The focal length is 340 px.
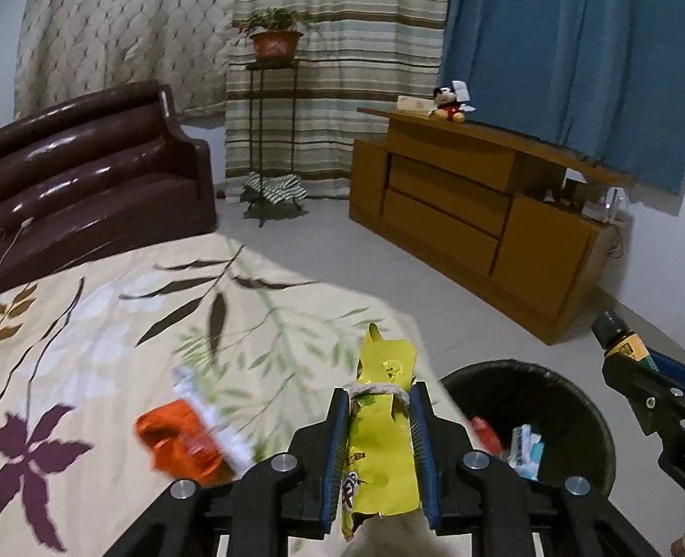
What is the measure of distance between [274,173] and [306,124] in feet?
1.24

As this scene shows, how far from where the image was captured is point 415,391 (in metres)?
0.11

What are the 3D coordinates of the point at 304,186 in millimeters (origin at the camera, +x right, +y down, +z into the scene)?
(-264, -620, 2203)

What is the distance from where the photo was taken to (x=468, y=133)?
1.10 m

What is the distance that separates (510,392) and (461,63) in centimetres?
182.9

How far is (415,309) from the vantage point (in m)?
1.29

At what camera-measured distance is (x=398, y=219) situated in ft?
5.43

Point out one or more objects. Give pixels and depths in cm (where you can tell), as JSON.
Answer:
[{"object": "dark brown headboard", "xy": [60, 192]}, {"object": "wooden dresser", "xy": [483, 220], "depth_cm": 122.9}, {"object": "plant stand", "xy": [261, 129], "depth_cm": 179.4}, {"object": "bin", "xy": [581, 411], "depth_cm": 31.5}, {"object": "orange bag", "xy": [182, 443], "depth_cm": 14.6}, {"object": "crumpled white wrapper", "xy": [209, 417], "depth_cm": 17.3}]

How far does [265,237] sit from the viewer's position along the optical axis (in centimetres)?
180.8

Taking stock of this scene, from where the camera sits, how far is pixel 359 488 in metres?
0.09

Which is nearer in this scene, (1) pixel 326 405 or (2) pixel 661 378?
(2) pixel 661 378

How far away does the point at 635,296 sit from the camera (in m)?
1.16

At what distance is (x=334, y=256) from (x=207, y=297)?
1.31 meters

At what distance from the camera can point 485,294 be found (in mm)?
1333

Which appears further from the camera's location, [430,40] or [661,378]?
[430,40]

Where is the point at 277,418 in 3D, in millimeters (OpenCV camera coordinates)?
(-44, 89, 201)

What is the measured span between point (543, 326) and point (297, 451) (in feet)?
4.27

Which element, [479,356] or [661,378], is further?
[479,356]
